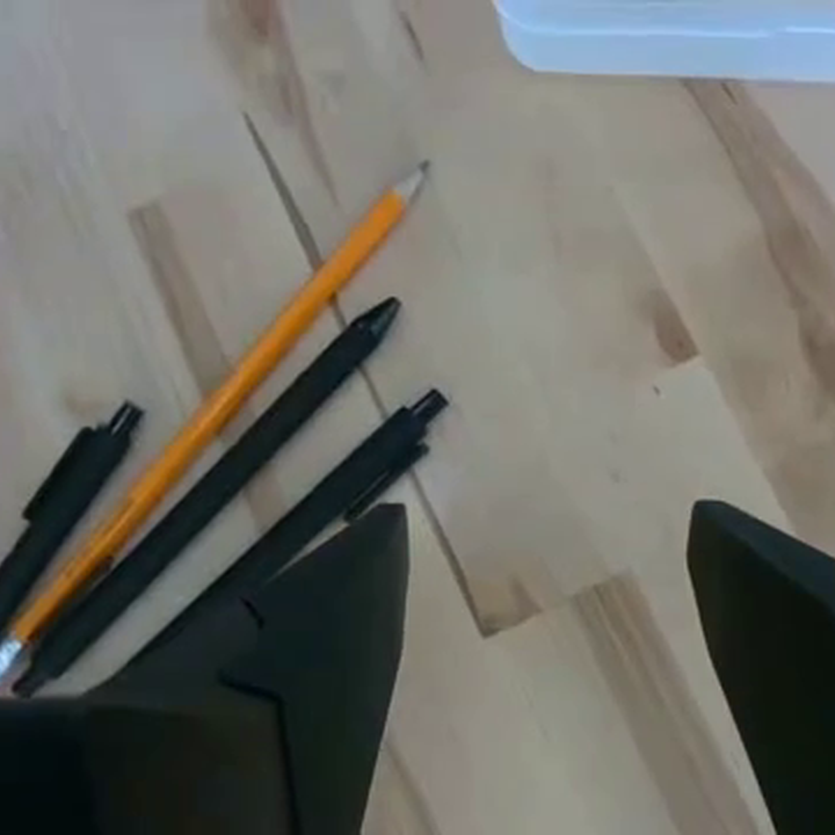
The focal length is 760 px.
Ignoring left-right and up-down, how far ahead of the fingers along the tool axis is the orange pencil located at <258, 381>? Approx. 11.2 centimetres.
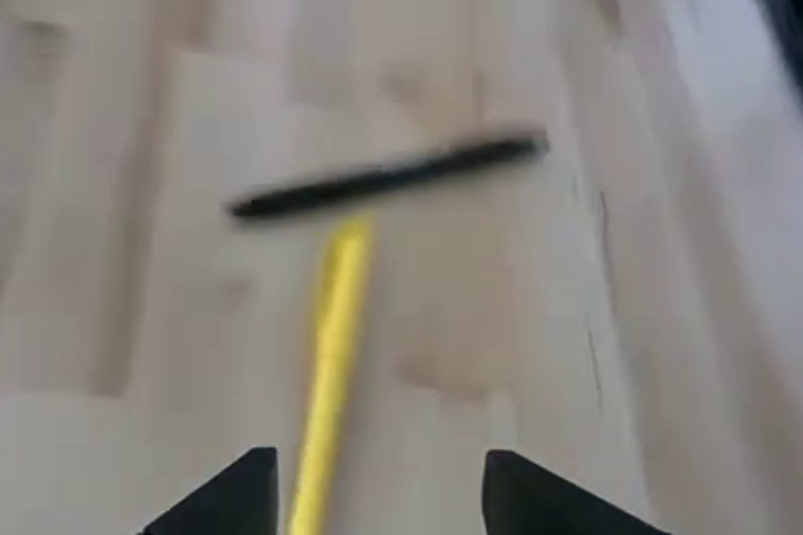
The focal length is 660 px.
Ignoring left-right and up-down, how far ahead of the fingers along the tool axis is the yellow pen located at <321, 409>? Approx. 9.6 centimetres.
